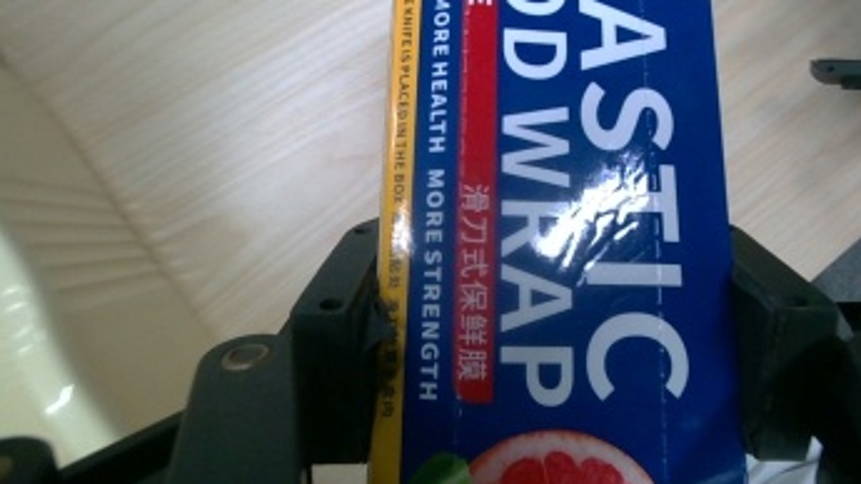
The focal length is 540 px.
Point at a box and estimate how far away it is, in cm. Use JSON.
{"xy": [557, 410], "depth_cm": 7.9}
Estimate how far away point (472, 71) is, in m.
0.09
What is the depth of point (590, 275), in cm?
8.4
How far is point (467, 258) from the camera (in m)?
0.08
